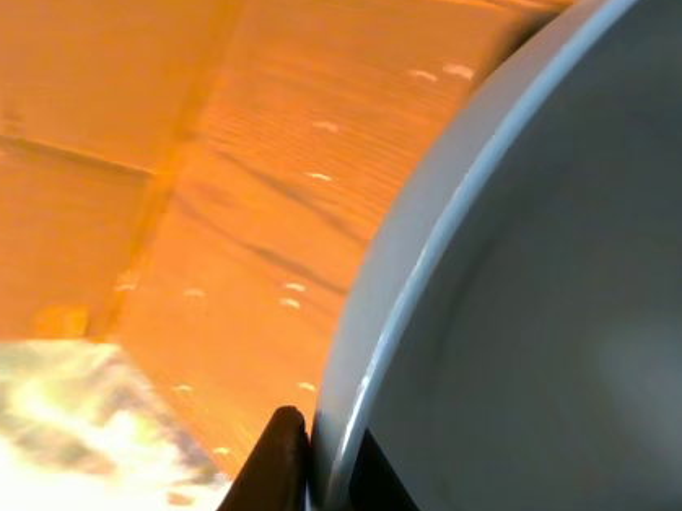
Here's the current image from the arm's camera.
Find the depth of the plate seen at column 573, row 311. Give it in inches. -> about 5.3 inches
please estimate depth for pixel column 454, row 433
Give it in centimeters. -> about 12.8 centimeters
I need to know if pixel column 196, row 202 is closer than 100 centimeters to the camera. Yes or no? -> yes
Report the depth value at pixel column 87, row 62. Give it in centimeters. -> about 47.9 centimeters
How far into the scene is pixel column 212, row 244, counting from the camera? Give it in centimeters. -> about 53.6 centimeters
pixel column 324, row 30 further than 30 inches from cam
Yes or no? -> no
